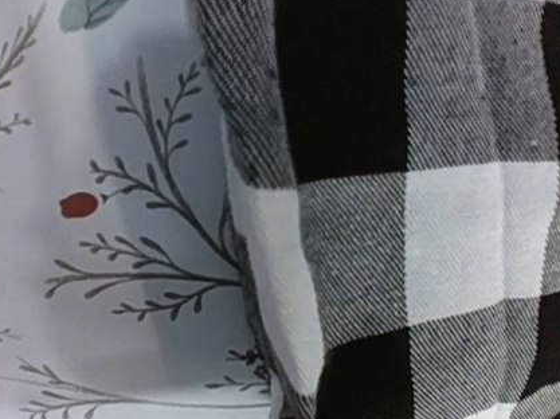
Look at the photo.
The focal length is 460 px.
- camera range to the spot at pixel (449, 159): 95 millimetres
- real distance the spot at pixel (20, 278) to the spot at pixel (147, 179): 40 millimetres
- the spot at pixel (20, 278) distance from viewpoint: 95 millimetres
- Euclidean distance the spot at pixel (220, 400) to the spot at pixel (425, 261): 65 millimetres
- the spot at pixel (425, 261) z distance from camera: 101 millimetres
